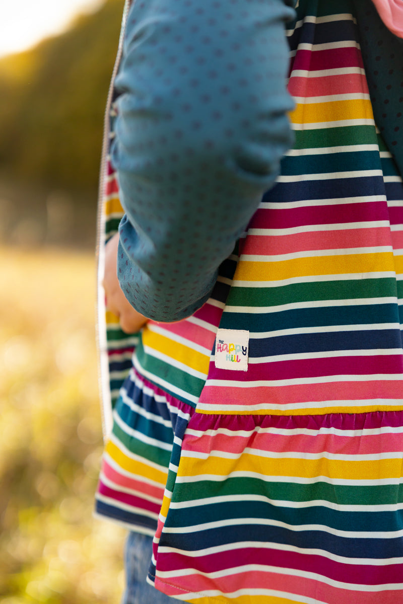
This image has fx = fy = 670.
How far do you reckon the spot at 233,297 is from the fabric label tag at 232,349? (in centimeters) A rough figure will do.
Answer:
About 4 cm.
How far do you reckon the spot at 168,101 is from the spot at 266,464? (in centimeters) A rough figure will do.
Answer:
About 26 cm.
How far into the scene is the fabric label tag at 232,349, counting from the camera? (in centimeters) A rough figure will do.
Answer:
About 47 cm.
